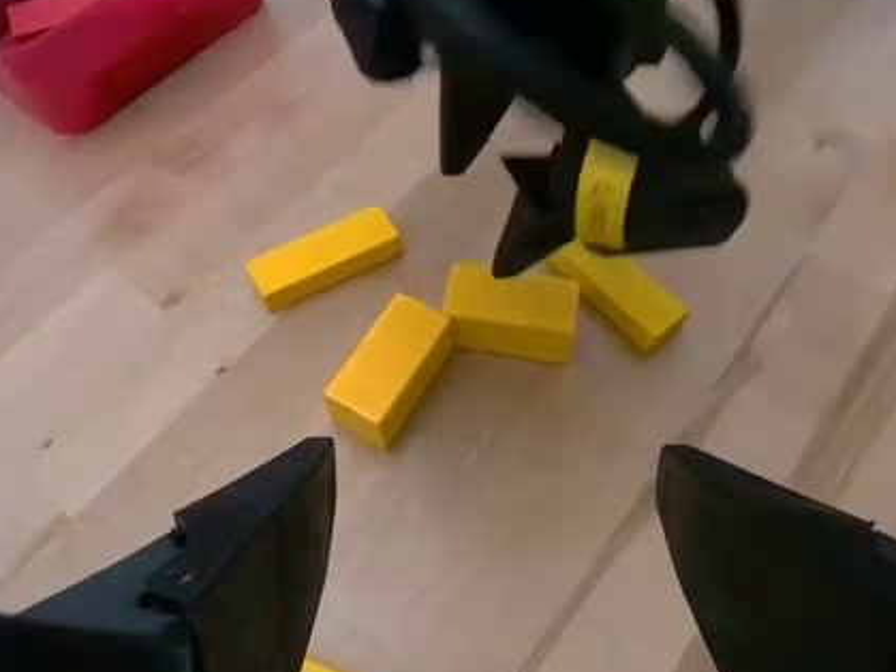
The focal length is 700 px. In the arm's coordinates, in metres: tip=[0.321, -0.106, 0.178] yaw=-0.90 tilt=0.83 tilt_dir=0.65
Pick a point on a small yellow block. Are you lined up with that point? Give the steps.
Small yellow block: pixel (514, 313)
Spot straight below the gripper: (448, 627)
Offset right in the picture ≈ 0.029 m
Offset up in the picture ≈ 0.129 m
Picture right, in the arm's axes = (cos(yaw), sin(yaw)) = (cos(-0.90), sin(-0.90)) = (0.622, -0.783)
Picture up, in the arm's axes = (-sin(yaw), cos(yaw)) = (0.783, 0.622)
Move = offset right · picture right + offset up · picture up = 0.029 · (0.622, -0.783) + 0.129 · (0.783, 0.622) = (0.119, 0.058) m
Goal = tip + move = (0.321, -0.106) + (0.119, 0.058) = (0.440, -0.048) m
Distance to move = √(0.119² + 0.058²) = 0.132 m
Lined up (within 0.02 m)? 0.132 ≥ 0.02, so no
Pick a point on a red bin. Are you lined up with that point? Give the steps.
Red bin: pixel (71, 73)
Spot straight below the gripper: (448, 627)
Offset right in the picture ≈ -0.205 m
Offset up in the picture ≈ 0.280 m
Picture right, in the arm's axes = (cos(yaw), sin(yaw)) = (cos(-0.90), sin(-0.90)) = (0.622, -0.783)
Picture up, in the arm's axes = (-sin(yaw), cos(yaw)) = (0.783, 0.622)
Move = offset right · picture right + offset up · picture up = -0.205 · (0.622, -0.783) + 0.280 · (0.783, 0.622) = (0.092, 0.335) m
Goal = tip + move = (0.321, -0.106) + (0.092, 0.335) = (0.413, 0.229) m
Distance to move = √(0.092² + 0.335²) = 0.347 m
Lined up (within 0.02 m)? 0.347 ≥ 0.02, so no
